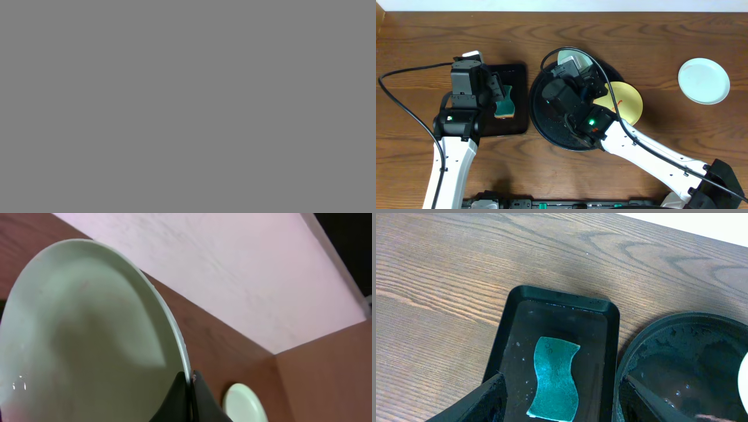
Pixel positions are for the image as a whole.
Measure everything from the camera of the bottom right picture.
- teleop check: sideways distance from claw to the teal sponge at x=555, y=378?
- 0.011 metres left
- How big is the gap between the gripper tips and the small rectangular black tray at x=520, y=329?
- About 0.244 metres
